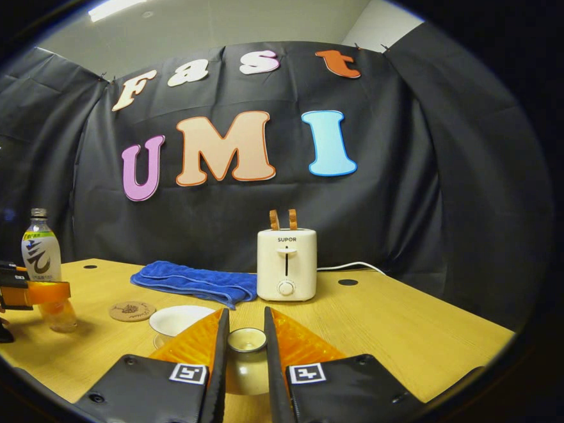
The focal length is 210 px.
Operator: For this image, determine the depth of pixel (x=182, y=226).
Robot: 28.8 inches.
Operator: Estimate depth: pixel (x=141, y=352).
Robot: 6.2 inches.
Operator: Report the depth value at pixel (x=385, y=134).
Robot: 26.3 inches.
